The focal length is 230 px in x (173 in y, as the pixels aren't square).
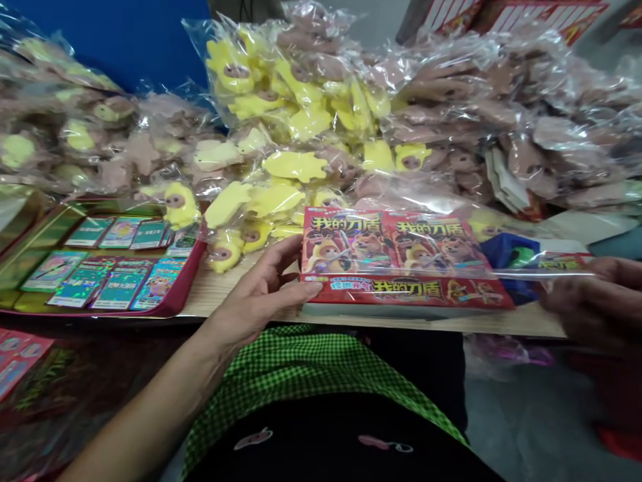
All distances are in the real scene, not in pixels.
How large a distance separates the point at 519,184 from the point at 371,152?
0.968ft

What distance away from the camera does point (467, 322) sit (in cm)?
36.7

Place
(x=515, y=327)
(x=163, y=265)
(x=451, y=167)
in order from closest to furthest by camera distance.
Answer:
1. (x=163, y=265)
2. (x=515, y=327)
3. (x=451, y=167)

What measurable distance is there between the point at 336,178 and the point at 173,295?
0.370 m

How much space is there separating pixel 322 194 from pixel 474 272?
27.0 centimetres

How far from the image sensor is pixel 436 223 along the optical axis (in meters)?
0.299

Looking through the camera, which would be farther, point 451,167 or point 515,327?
point 451,167

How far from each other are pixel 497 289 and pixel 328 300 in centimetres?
17.3

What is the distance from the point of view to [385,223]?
285 mm

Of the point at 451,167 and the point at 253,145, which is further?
the point at 451,167

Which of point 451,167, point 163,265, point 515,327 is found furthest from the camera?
point 451,167

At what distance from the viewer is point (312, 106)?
1.258 feet

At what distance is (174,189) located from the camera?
13.95 inches

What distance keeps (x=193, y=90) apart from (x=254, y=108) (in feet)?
0.596

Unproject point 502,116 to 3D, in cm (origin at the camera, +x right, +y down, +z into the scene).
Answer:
(30.1, -27.7, 41.5)

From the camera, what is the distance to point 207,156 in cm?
37.5

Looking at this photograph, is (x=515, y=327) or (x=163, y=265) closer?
(x=163, y=265)

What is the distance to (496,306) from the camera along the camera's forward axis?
0.234m

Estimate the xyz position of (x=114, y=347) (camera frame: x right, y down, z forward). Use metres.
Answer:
(-0.360, 0.247, 0.352)

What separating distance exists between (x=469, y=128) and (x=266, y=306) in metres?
0.561

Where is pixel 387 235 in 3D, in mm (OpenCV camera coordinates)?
(77, -8, 273)

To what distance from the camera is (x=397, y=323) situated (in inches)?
13.95

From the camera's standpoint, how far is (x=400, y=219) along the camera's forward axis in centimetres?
29.5
